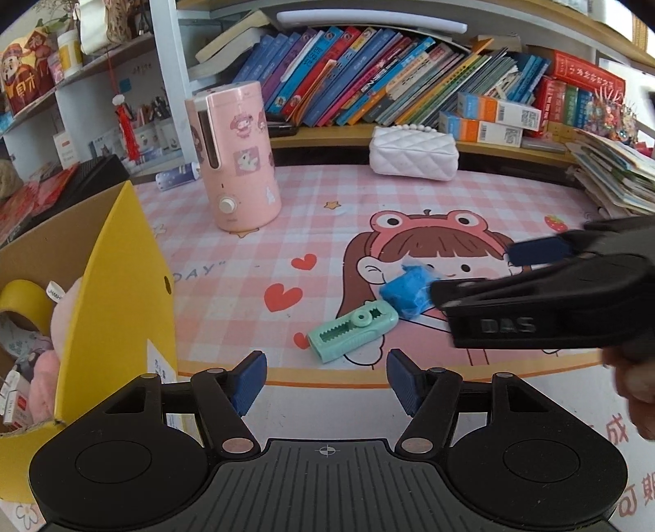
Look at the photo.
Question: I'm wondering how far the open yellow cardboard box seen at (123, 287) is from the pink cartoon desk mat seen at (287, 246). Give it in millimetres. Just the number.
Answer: 178

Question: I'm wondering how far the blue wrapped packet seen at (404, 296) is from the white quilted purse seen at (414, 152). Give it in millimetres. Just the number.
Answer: 233

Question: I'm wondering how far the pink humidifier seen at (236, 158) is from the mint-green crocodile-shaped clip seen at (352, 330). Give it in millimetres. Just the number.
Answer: 200

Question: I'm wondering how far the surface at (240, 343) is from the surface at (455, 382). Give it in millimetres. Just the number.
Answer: 174

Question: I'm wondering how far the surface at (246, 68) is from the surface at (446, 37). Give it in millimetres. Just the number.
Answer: 347

